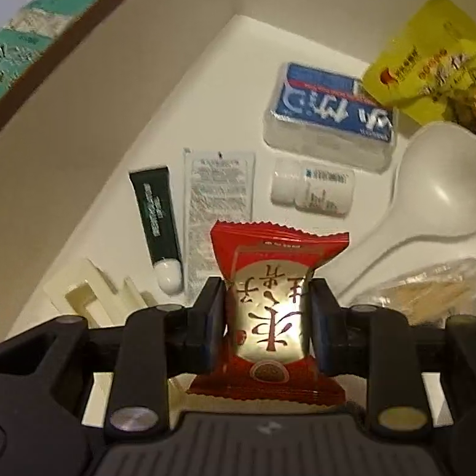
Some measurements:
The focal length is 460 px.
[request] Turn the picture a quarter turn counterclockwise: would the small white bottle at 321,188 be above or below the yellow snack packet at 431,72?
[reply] Below
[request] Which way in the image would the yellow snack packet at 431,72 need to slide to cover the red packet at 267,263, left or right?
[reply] Left
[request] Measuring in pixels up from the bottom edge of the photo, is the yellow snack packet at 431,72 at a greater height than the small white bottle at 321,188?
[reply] Yes
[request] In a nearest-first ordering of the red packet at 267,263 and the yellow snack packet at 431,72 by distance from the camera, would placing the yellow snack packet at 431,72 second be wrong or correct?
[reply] Correct
